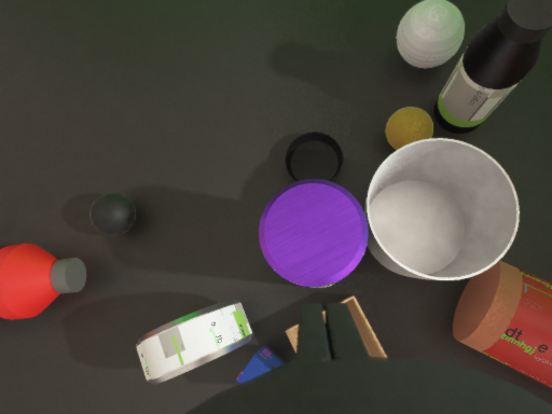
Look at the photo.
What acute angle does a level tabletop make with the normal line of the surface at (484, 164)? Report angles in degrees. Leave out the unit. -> 2
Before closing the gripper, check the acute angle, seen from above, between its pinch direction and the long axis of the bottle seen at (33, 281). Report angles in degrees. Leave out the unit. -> 4
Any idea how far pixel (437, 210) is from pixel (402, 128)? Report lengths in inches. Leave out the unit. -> 3.1
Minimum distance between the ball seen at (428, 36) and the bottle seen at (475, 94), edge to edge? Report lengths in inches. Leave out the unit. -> 0.7
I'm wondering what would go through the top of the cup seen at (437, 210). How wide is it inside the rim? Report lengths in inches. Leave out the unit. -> 3.7
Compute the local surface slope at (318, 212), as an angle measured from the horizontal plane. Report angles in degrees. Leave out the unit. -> 0
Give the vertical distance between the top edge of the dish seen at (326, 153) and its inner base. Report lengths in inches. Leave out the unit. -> 0.4
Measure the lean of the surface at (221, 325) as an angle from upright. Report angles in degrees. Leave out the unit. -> 42
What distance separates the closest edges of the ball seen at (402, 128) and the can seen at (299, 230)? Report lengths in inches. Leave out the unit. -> 3.1
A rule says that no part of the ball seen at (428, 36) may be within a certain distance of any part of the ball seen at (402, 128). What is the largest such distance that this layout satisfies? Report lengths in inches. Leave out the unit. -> 1.6
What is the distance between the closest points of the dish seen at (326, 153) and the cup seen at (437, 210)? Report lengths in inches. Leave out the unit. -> 1.3
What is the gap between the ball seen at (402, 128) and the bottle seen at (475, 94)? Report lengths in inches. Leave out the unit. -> 0.5
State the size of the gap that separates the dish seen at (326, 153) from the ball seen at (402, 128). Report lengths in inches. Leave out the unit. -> 1.6
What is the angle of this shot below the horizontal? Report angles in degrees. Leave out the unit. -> 76
